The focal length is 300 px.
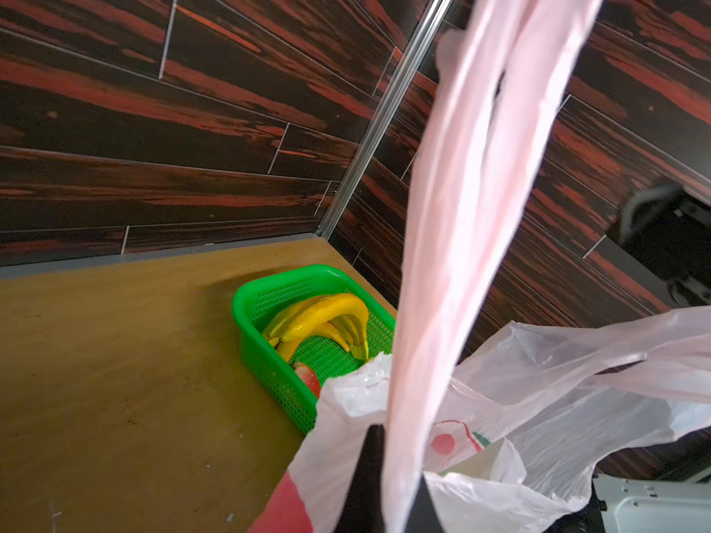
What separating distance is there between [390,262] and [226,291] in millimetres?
436

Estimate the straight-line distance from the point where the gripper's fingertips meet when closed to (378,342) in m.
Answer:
0.494

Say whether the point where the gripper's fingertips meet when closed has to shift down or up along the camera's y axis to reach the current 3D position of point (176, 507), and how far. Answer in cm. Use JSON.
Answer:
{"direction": "down", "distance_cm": 17.6}

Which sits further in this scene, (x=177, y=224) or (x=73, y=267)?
(x=177, y=224)

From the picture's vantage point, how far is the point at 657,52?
0.486 m

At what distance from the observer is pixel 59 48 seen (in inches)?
13.42

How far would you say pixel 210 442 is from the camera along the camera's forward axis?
0.376 meters

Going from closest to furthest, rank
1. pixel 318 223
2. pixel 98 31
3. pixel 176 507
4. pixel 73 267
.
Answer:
pixel 176 507
pixel 98 31
pixel 73 267
pixel 318 223

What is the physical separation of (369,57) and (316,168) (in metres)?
0.252

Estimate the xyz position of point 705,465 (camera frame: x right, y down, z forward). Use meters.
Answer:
(0.692, 0.369, 0.514)

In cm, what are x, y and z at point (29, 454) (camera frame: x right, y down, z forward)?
(-29.8, 16.2, 30.8)

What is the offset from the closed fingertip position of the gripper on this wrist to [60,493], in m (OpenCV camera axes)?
(-0.272, 0.138, 0.203)

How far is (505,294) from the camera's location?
680 millimetres

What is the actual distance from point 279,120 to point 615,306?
75.4 cm

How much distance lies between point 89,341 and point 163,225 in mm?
217

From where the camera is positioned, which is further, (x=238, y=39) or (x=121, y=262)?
(x=121, y=262)

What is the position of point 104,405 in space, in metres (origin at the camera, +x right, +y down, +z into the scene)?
(-0.274, 0.144, 0.360)

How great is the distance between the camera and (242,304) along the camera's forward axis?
43.2 cm

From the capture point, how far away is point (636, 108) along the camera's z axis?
51.2cm

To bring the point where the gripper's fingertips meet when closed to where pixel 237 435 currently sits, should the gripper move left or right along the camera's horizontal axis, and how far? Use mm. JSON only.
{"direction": "left", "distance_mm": 156}

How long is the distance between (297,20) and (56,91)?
31.9cm

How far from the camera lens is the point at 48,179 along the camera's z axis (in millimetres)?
407

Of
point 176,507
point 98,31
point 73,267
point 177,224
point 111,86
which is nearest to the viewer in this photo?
point 176,507

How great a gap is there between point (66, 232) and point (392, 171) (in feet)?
2.089

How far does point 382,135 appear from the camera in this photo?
2.631 ft

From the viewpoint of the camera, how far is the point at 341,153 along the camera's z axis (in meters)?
0.782

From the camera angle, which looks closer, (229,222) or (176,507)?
(176,507)
